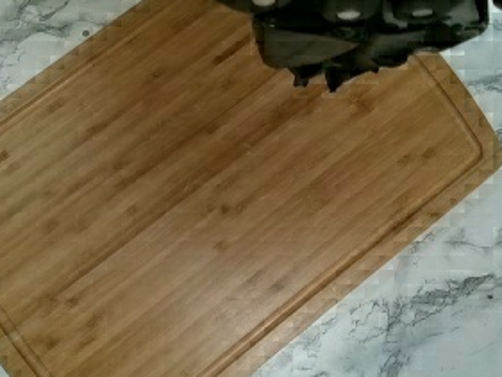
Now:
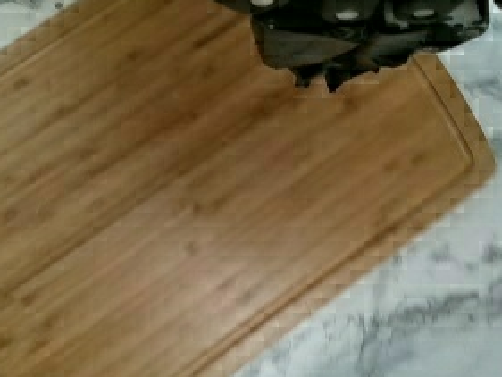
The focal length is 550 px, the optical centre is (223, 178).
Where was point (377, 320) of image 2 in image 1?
[400, 305]
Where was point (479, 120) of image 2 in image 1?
[485, 113]
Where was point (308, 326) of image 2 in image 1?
[336, 311]
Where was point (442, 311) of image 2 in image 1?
[461, 293]
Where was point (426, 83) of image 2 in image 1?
[433, 82]
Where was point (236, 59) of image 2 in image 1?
[252, 70]
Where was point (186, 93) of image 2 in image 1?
[208, 104]
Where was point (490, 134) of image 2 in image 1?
[496, 126]
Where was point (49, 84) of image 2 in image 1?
[81, 103]
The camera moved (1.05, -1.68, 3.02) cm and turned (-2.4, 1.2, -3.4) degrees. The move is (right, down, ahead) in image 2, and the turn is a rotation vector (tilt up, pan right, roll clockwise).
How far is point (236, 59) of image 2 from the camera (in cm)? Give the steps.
In image 1: (252, 70)
Lens distortion: small
Corrected for the turn = (252, 70) rotated by (2.4, -1.2, 3.4) degrees = (248, 48)
Shift in x = 248 - 236 = 12 px
Pixels from centre = 248 - 223 = 25 px
Depth = (focal length · move right - pixels from centre · move ahead) / shift = (550 · 1.05 - 25 · 3.02) / 12 = (577.5 - 75.5) / 12 = 502 / 12 = 41.8 cm
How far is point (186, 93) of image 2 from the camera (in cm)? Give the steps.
In image 1: (208, 104)
Lens distortion: small
Corrected for the turn = (208, 104) rotated by (2.4, -1.2, 3.4) degrees = (201, 79)
Shift in x = 201 - 186 = 15 px
Pixels from centre = 201 - 223 = -22 px
Depth = (focal length · move right - pixels from centre · move ahead) / shift = (550 · 1.05 - (-22) · 3.02) / 15 = (577.5 - (-66.44)) / 15 = 643.94 / 15 = 42.9 cm
